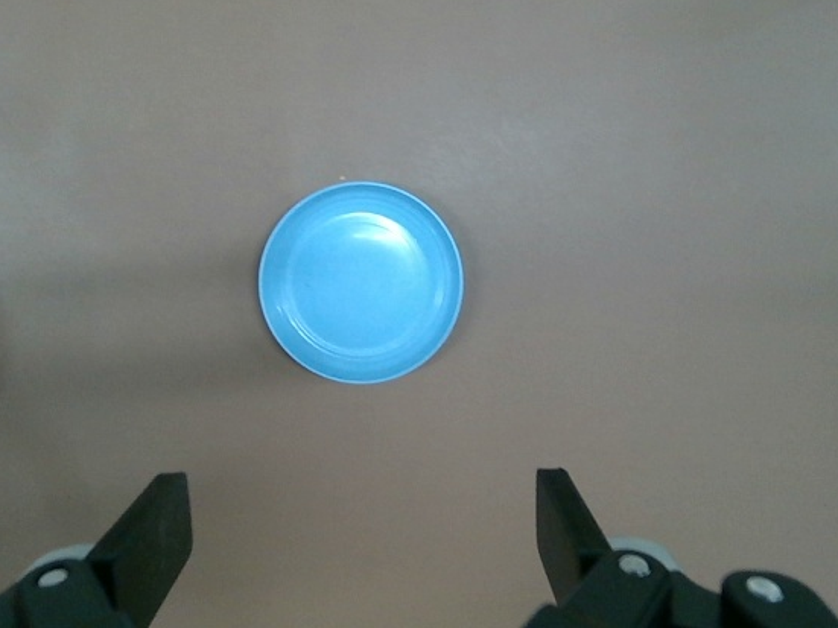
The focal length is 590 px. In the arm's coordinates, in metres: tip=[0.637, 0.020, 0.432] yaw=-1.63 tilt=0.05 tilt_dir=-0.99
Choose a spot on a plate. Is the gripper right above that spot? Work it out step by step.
Plate: at (359, 263)
Where the gripper would land: (370, 289)
Offset right in the image ≈ -0.011 m
Offset up in the image ≈ 0.025 m
Image right, in the arm's axes = (cos(yaw), sin(yaw)) = (cos(-1.63), sin(-1.63)) = (-0.059, -0.998)
Image up, in the arm's axes = (-sin(yaw), cos(yaw)) = (0.998, -0.059)
Move = offset right × image right + offset up × image up = -0.011 × (-0.059, -0.998) + 0.025 × (0.998, -0.059) = (0.026, 0.010) m
Goal = tip + move = (0.637, 0.020) + (0.026, 0.010) = (0.663, 0.030) m
Length of the move = √(0.026² + 0.010²) = 0.028 m
Lined up (within 0.02 m)? 0.028 ≥ 0.02, so no
